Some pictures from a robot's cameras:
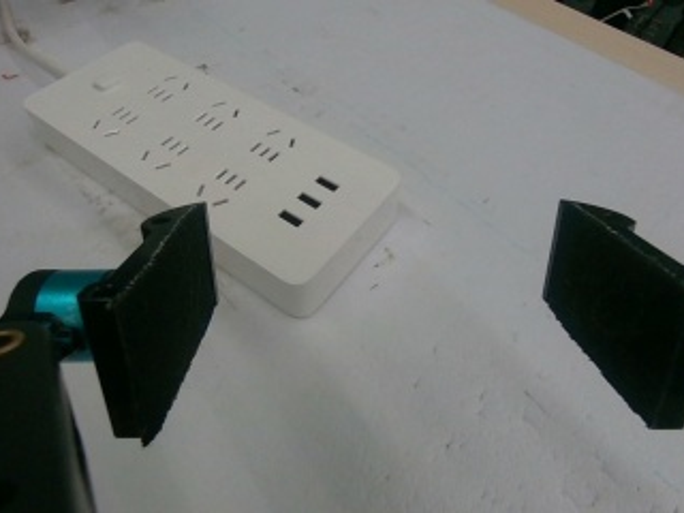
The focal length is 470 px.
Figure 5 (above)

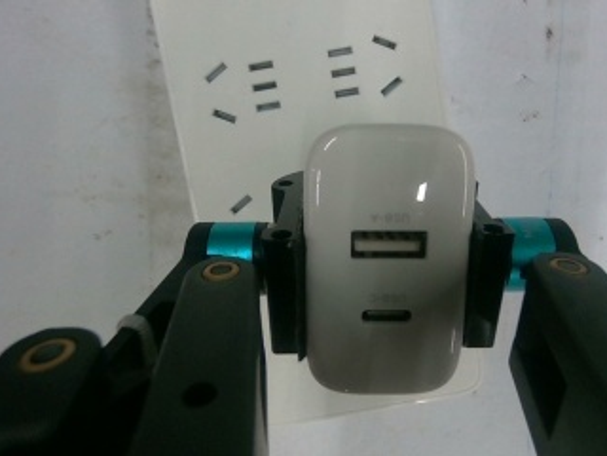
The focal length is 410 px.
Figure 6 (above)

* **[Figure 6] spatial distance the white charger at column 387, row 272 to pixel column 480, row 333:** 2.7 cm
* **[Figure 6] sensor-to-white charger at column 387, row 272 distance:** 8.9 cm
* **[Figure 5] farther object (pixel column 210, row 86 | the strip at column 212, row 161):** pixel column 210, row 86
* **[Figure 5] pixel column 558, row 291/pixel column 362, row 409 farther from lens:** pixel column 362, row 409
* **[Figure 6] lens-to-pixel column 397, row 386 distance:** 9.4 cm
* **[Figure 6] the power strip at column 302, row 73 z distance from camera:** 13.0 cm
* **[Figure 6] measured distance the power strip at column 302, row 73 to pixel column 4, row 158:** 12.5 cm
